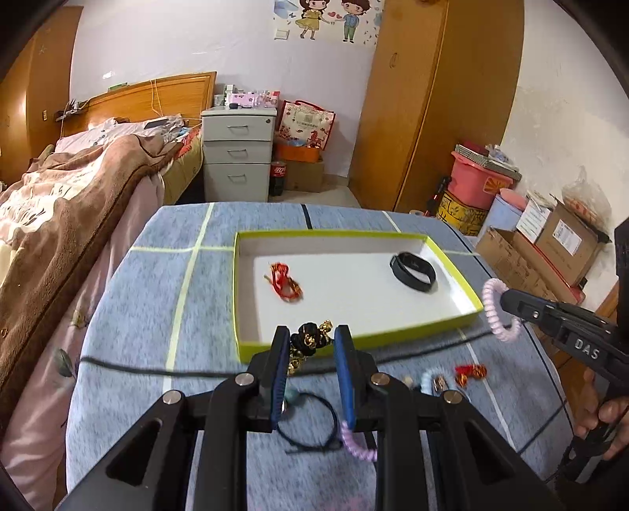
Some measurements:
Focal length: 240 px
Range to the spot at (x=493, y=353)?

224 millimetres

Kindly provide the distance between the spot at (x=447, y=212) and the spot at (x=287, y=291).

1075 millimetres

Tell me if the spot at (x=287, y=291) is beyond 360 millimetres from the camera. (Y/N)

N

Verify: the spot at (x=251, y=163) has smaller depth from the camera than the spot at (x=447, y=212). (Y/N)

N

